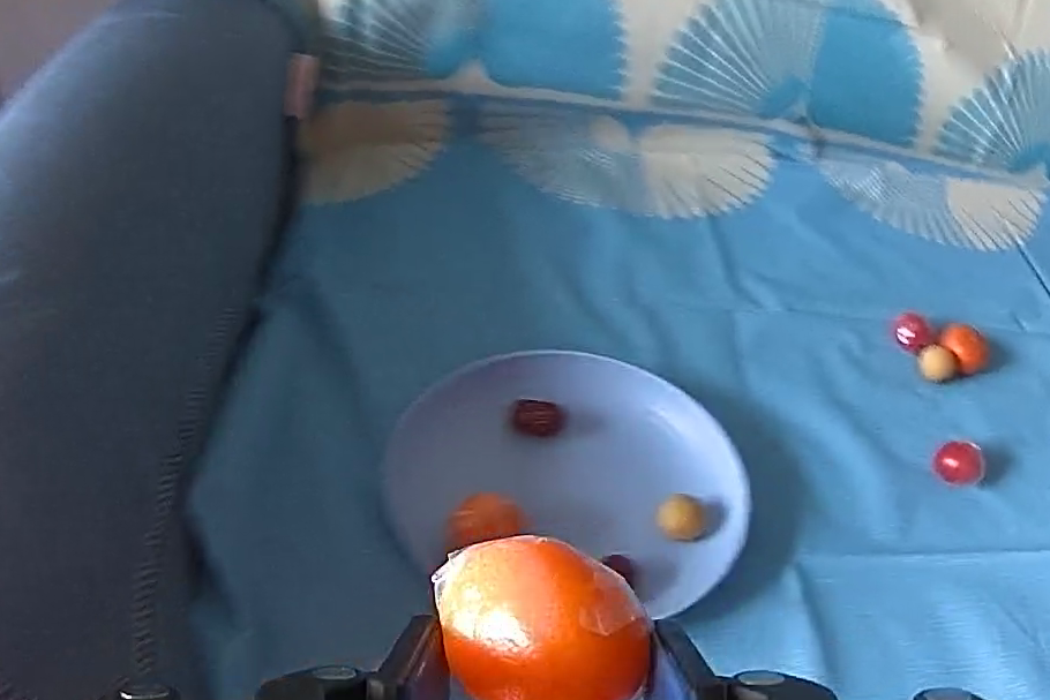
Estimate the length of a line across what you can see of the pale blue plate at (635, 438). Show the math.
Actual span ≈ 20.7 cm
Edge pixels: (390, 439), (749, 511)
Span in pixels = √((749 − 390)² + (511 − 439)²) = 366 px
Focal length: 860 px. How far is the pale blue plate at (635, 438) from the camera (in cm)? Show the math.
Depth = focal length × actual span / span in pixels = 860 × 20.7 / 366 = 48.6 cm
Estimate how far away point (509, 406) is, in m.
0.524
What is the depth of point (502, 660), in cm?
13.5
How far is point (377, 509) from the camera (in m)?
0.471
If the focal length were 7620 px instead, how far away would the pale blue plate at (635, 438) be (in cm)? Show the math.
Depth = focal length × actual span / span in pixels = 7620 × 20.7 / 366 = 431.0 cm
